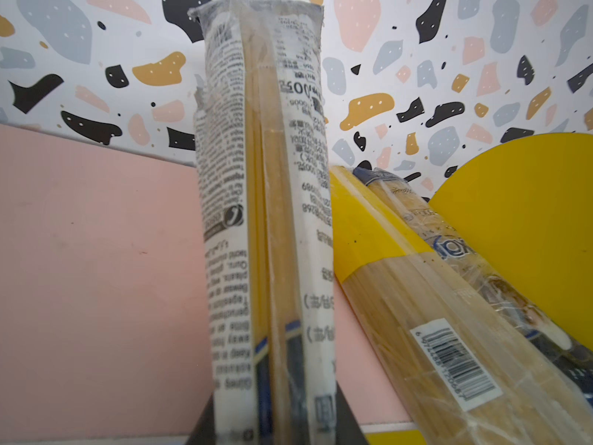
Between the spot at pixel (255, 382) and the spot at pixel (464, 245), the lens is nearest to the spot at pixel (255, 382).
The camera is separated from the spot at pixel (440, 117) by 39 cm.
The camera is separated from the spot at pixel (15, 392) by 8 cm.
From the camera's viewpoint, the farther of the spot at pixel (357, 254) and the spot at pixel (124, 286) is the spot at pixel (357, 254).
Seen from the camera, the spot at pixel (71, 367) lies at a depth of 9 cm.
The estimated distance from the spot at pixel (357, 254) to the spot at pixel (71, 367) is 16 cm.
